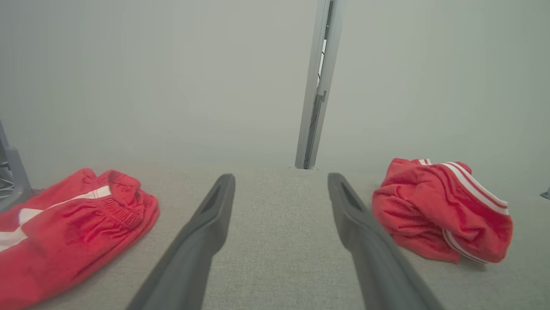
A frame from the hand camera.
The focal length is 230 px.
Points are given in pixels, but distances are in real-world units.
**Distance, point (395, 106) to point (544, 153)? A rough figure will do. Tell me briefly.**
approx 629 millimeters

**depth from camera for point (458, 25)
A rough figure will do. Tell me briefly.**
The camera is 643 millimeters from point (458, 25).

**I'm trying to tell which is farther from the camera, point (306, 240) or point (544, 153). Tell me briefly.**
The farther one is point (544, 153).

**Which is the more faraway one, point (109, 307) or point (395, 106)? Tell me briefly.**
It would be point (395, 106).

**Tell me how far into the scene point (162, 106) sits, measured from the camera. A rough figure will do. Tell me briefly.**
Estimated at 727 millimeters.

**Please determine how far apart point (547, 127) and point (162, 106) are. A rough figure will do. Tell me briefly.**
Straight line: 1300 millimeters.

